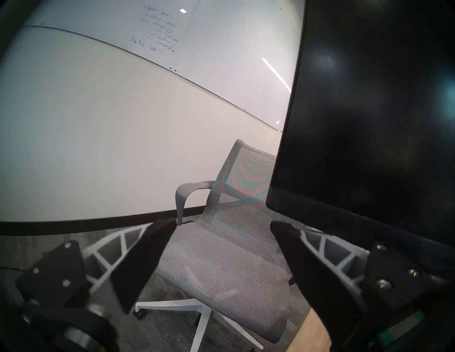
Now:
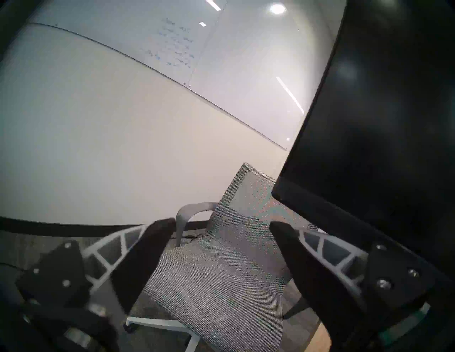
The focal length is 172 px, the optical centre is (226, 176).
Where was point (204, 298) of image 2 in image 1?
[212, 274]
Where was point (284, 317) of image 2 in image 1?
[289, 283]
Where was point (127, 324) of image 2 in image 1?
[137, 310]
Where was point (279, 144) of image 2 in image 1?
[270, 125]
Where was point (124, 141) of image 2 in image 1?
[115, 131]
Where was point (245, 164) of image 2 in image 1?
[237, 141]
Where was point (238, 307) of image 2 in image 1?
[245, 279]
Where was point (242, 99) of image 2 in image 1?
[229, 81]
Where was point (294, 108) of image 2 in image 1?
[282, 89]
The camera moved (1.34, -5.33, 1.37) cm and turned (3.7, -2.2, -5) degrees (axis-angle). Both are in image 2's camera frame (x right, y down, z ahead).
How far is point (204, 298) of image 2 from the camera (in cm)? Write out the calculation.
In image 1: (212, 274)
Lens distortion: too large to triangulate
Estimated depth ≈ 55.3 cm
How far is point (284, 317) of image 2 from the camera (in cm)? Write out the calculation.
In image 1: (289, 283)
Lens distortion: too large to triangulate
Estimated depth ≈ 58.2 cm
